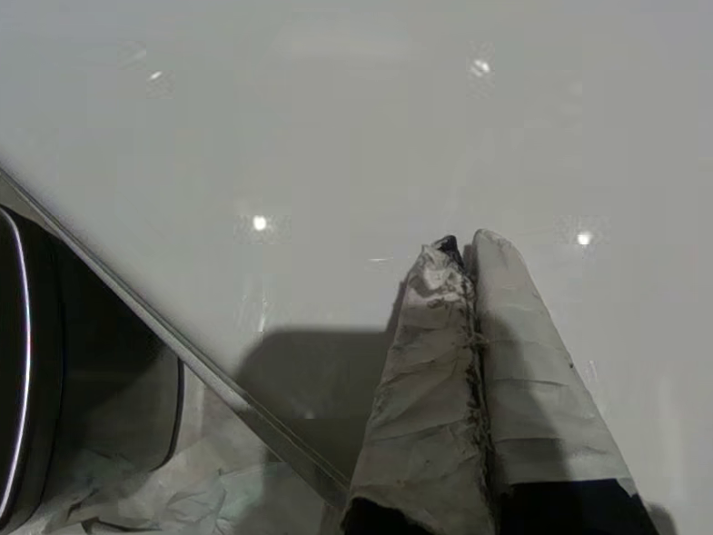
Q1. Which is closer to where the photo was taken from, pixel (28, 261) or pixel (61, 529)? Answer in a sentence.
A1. Of the two, pixel (28, 261) and pixel (61, 529), the one nearest the camera is pixel (28, 261).

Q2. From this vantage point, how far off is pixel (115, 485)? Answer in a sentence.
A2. Looking through the camera, pixel (115, 485) is about 55.4 cm away.

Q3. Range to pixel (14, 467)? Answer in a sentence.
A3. From where the picture was taken, pixel (14, 467) is about 30.1 cm away.

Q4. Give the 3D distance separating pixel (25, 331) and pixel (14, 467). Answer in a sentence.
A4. In the real scene, pixel (25, 331) and pixel (14, 467) are separated by 6.7 cm, point to point.

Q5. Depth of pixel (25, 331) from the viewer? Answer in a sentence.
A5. Seen from the camera, pixel (25, 331) lies at a depth of 32.0 cm.

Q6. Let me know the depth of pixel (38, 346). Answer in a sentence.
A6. The camera's distance to pixel (38, 346) comes out to 32.3 cm.

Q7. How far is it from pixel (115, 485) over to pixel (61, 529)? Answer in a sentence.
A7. From pixel (115, 485) to pixel (61, 529) it is 5.3 cm.

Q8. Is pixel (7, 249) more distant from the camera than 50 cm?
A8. no

